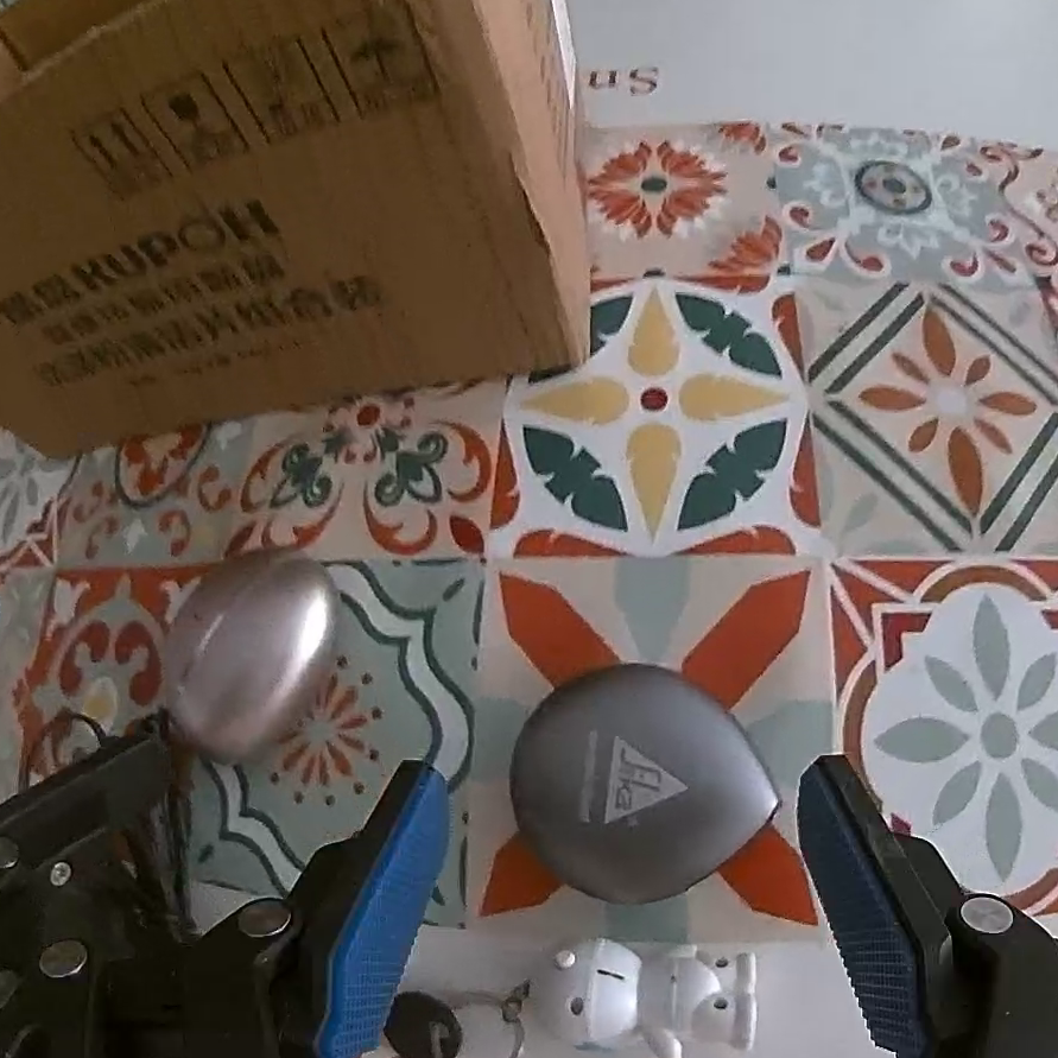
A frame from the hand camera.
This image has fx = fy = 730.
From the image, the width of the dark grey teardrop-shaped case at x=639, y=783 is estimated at 5 centimeters.
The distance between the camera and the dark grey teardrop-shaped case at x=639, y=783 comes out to 15 centimeters.
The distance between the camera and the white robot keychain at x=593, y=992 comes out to 14 centimeters.
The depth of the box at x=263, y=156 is 12 centimeters.
